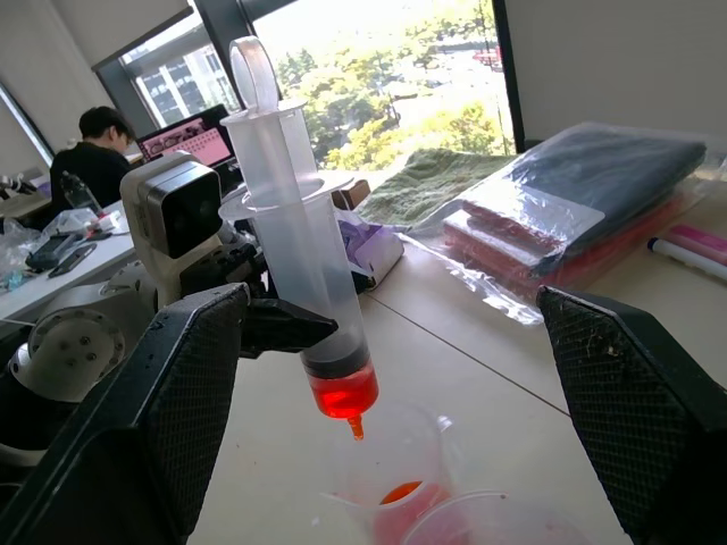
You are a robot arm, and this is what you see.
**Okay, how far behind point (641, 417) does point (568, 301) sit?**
21 millimeters.

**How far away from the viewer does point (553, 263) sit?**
436 millimeters.

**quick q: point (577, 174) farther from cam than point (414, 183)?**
No.

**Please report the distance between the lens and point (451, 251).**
565 millimeters.

